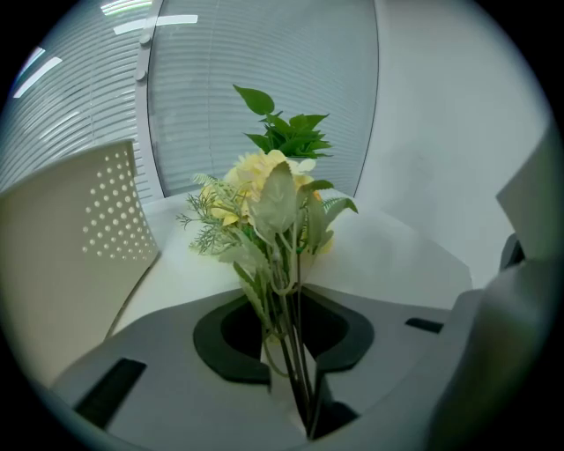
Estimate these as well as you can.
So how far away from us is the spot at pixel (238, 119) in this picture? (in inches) about 12.6 in
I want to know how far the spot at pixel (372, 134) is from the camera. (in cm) about 66.9 cm
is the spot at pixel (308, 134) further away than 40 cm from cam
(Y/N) N
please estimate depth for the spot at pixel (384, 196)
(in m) about 0.746 m
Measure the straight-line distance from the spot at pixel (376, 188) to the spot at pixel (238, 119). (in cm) about 89.9 cm
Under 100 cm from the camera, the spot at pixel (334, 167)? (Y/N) Y
